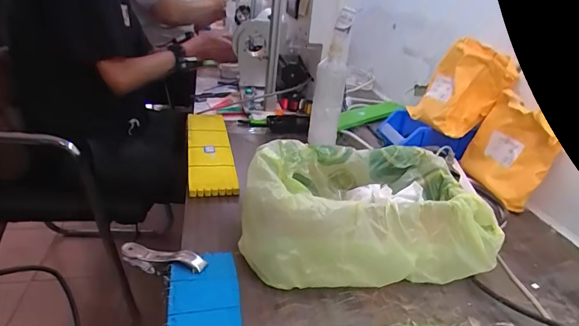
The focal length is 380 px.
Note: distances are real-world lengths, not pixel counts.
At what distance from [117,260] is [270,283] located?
0.842 meters

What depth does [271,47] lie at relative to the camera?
2.426 ft

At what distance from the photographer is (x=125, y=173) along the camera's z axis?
2.997 ft

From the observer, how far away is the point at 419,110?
80.1 cm

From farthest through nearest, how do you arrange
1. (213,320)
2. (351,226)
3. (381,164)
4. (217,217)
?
1. (217,217)
2. (381,164)
3. (351,226)
4. (213,320)

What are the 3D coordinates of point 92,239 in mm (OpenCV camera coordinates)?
(-792, 306, 1526)

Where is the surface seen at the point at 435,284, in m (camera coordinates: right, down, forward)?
(0.176, 0.146, 0.457)

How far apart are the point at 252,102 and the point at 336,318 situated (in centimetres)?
59.3

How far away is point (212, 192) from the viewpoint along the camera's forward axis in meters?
0.595

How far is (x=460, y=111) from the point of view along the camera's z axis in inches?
27.89

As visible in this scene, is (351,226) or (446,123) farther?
(446,123)

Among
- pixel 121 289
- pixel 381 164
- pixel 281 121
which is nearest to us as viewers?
pixel 381 164

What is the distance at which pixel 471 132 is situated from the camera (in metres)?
0.746

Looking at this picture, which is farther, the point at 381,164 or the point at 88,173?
the point at 88,173

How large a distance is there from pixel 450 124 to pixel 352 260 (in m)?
0.414

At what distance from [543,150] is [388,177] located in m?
0.275

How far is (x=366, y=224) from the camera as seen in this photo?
418 millimetres

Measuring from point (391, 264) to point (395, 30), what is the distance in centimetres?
84.5

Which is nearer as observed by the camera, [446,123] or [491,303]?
[491,303]

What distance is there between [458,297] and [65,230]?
1.501m

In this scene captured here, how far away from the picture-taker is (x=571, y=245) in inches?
22.50

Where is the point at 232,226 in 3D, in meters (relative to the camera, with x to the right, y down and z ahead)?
(-0.091, 0.102, 0.610)

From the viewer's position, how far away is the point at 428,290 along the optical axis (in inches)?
17.83
